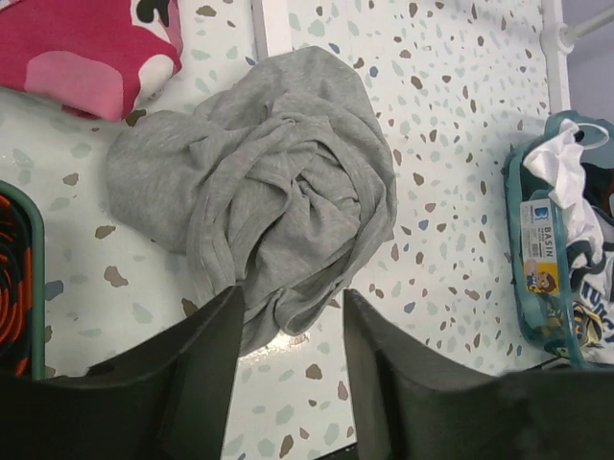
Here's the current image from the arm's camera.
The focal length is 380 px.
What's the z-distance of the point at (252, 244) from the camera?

Somewhere near 28.4 cm.

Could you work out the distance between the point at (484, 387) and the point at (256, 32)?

Estimated: 39.4 cm.

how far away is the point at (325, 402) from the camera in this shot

Approximately 36.7 cm.

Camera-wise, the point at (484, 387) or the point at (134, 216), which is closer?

The point at (484, 387), by the look of it.

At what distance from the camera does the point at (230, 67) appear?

Maybe 35.0 cm.

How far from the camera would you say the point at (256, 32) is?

It's 36.2 cm away.

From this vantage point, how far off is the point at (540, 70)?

About 64.2 cm.

